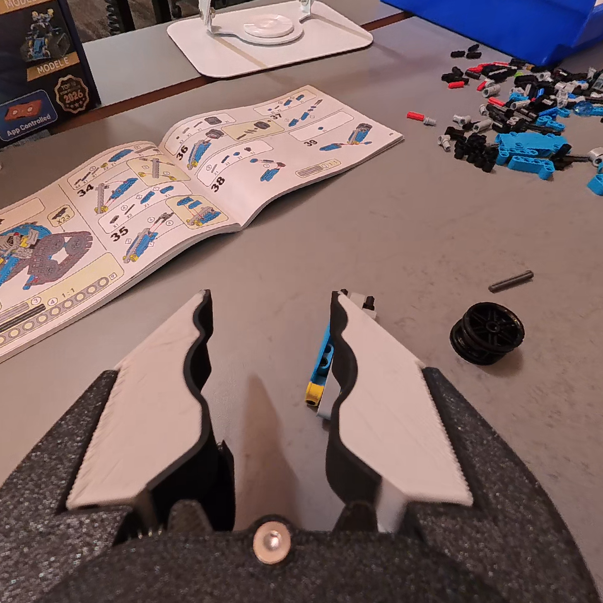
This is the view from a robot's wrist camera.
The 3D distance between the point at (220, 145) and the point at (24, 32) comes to 16.8 cm.
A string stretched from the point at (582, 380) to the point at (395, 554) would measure 20.3 cm.
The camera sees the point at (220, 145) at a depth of 28.0 cm.
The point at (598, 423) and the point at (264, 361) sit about 17.8 cm from each other.
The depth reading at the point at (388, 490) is 6.3 cm.
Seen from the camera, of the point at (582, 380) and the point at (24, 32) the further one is the point at (24, 32).
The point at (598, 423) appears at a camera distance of 18.1 cm.
